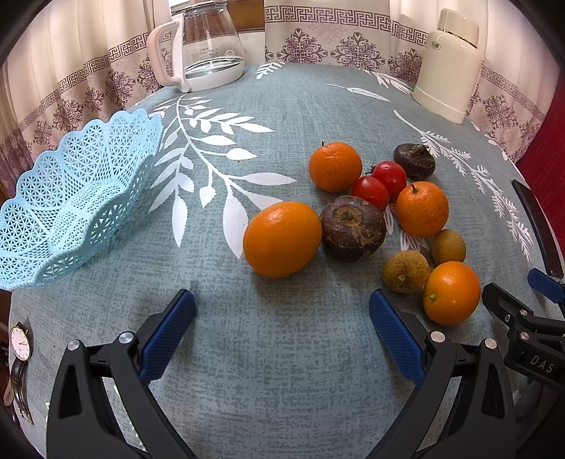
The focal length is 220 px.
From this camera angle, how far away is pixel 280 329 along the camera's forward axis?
0.333ft

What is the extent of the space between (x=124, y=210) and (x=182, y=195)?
2.19 inches

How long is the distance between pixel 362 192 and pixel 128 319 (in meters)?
0.169

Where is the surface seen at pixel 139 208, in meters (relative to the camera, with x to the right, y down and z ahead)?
(-0.118, -0.019, 0.154)

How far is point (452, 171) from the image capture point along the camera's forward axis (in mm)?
182

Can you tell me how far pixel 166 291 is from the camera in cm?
11.2

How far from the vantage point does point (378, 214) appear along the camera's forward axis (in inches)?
4.61

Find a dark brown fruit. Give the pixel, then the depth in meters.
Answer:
[352, 227], 0.115 meters

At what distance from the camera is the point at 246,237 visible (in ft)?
0.351

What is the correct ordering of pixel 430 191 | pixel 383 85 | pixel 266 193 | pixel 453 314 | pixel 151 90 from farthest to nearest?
pixel 151 90 → pixel 383 85 → pixel 266 193 → pixel 430 191 → pixel 453 314

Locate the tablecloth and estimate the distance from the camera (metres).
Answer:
(282, 370), 0.089 metres

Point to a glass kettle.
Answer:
[208,42]

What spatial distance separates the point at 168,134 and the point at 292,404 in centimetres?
28.4

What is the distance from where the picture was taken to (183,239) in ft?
0.446

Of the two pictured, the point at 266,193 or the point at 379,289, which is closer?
the point at 379,289

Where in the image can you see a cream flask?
(450, 63)

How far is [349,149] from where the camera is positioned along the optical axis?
144mm

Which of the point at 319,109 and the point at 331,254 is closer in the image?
the point at 331,254

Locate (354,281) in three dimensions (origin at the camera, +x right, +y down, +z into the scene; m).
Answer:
(0.042, 0.028, 0.118)

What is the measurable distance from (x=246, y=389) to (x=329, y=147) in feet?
0.509

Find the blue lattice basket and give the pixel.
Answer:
(42, 226)

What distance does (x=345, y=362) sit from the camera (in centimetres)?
8.9
